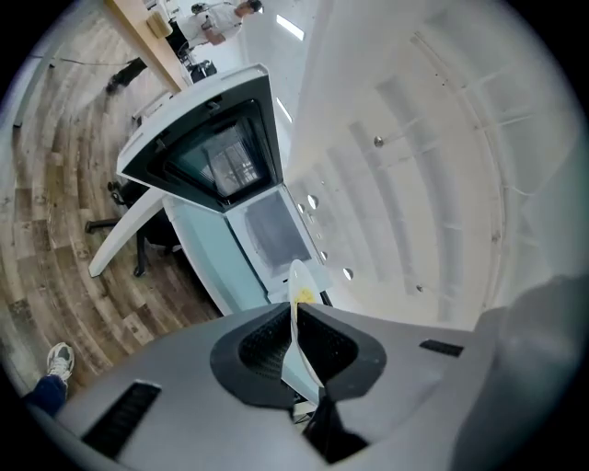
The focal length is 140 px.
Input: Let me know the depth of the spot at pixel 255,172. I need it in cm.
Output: It's roughly 35.2 centimeters from the lens.
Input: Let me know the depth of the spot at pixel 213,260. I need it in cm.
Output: It's roughly 32.1 centimeters from the lens.
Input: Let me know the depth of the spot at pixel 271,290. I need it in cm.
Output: It's roughly 51.3 centimeters from the lens.
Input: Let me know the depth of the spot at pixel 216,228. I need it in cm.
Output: It's roughly 41.1 centimeters from the lens.
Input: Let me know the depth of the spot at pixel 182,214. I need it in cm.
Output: It's roughly 27.5 centimeters from the lens.
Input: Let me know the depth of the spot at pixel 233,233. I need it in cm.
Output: It's roughly 51.2 centimeters from the lens.
